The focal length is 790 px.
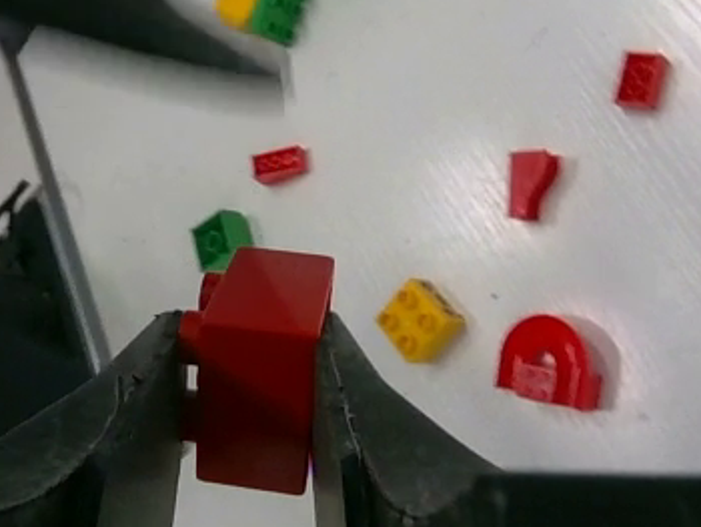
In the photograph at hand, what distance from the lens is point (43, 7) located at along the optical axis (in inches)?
4.31

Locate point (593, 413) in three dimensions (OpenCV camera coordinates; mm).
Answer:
(109, 67, 368)

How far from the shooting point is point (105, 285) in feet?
1.984

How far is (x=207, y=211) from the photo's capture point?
0.537m

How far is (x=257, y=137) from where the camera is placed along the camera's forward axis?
1.684ft

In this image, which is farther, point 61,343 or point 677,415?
point 61,343

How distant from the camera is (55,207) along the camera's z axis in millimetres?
649

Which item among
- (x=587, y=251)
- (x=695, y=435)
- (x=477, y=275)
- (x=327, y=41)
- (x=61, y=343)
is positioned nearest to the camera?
(x=695, y=435)

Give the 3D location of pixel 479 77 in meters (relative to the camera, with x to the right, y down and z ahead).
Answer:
(0.067, -0.098, 0.416)

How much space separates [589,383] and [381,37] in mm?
227

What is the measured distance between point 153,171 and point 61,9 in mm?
480

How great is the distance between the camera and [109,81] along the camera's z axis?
2.049ft

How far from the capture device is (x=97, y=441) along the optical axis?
84 mm

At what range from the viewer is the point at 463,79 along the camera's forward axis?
422 millimetres

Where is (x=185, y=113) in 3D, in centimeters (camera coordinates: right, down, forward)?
(-12.1, -11.0, 56.2)

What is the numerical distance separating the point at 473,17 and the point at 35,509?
0.403m

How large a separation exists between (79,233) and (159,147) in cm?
11.7

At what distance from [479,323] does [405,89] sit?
0.453 feet

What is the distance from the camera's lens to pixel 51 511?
6.1 cm

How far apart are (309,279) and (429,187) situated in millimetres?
296

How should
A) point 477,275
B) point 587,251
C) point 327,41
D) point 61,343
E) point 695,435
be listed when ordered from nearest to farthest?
point 695,435
point 587,251
point 477,275
point 327,41
point 61,343

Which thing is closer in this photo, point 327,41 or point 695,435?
point 695,435
